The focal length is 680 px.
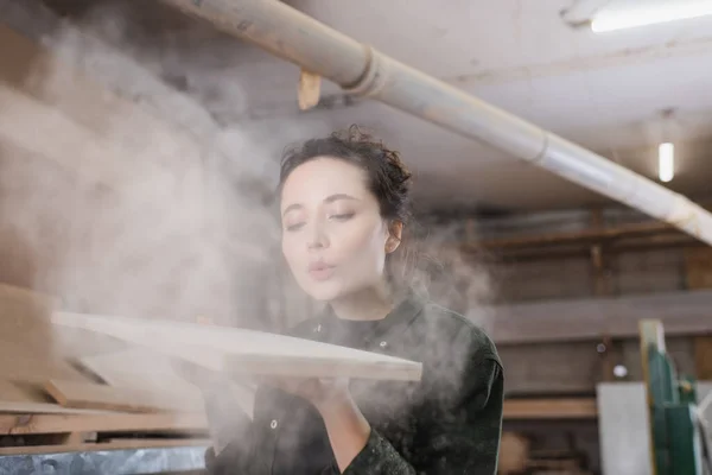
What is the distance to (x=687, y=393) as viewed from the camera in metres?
4.29

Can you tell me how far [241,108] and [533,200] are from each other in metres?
3.33

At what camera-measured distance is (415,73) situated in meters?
2.60

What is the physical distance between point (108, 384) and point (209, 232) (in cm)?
86

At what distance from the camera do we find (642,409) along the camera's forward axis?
5.66 meters

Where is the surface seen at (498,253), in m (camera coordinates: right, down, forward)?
(1.41, 0.16, 6.75)

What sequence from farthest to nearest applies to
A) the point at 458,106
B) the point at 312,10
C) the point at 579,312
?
the point at 579,312 → the point at 312,10 → the point at 458,106

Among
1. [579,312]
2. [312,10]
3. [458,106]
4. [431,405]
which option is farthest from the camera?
[579,312]

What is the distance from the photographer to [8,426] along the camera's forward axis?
2.08 m

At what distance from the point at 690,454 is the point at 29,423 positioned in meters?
3.21

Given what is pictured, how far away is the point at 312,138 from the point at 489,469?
0.65 meters

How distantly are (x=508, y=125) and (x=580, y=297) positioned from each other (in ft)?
14.4

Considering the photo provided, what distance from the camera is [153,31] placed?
3449 mm

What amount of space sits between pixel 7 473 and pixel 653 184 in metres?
3.39

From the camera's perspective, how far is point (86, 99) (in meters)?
2.90

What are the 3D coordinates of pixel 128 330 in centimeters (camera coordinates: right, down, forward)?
(-30, 12, 90)

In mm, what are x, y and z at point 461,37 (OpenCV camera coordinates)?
(562, -1070, 3650)

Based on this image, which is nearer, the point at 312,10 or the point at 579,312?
the point at 312,10

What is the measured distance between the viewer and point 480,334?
1.14 meters

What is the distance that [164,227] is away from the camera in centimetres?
262

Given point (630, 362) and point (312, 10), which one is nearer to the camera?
point (312, 10)

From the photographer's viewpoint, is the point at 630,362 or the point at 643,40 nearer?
the point at 643,40

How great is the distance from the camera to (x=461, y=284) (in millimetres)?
2018
